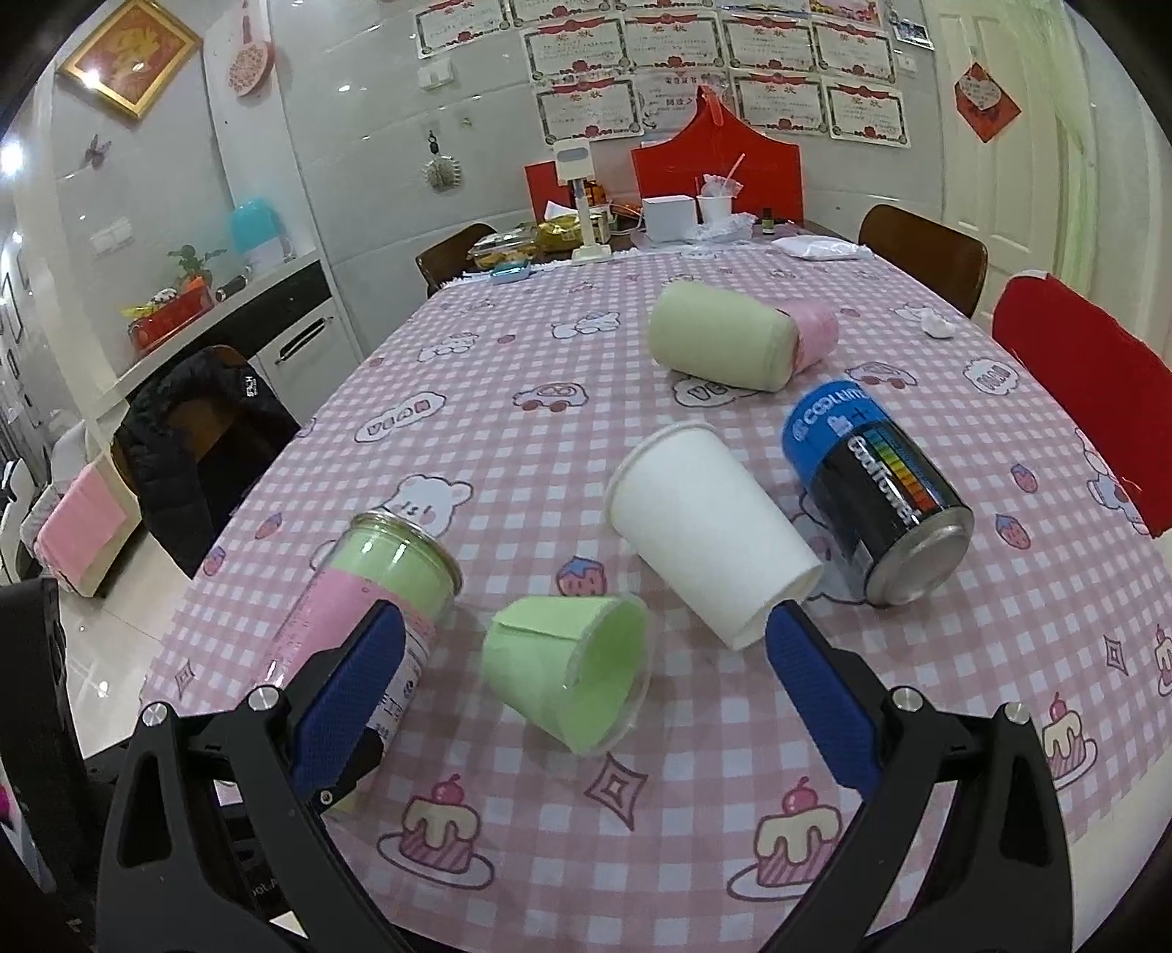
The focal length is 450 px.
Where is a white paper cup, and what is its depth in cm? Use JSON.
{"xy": [681, 498], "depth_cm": 18.8}
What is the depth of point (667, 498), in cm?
19.0
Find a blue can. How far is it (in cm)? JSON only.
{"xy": [901, 524], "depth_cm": 15.3}
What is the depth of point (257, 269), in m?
1.109
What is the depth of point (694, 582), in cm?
18.0
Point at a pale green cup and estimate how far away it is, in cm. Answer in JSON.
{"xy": [563, 660], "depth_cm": 13.9}
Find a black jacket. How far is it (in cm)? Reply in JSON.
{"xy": [197, 501], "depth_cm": 67.9}
